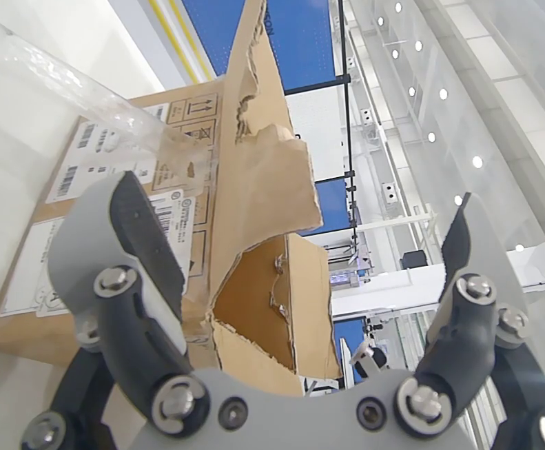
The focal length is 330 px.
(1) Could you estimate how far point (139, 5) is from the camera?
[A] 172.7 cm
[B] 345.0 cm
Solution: [A] 172.7 cm
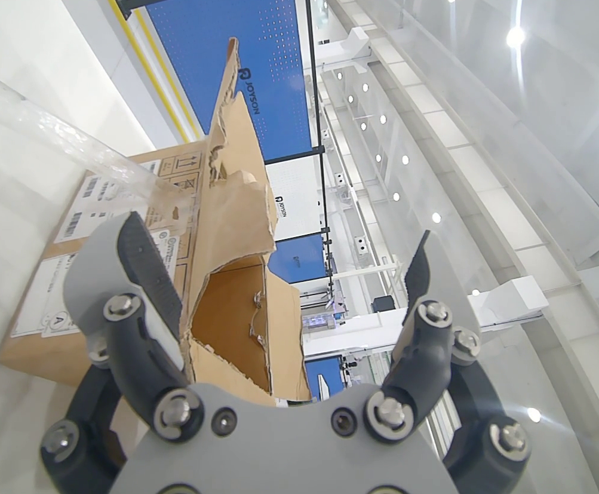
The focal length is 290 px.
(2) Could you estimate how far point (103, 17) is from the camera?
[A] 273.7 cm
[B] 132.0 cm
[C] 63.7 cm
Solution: [B] 132.0 cm
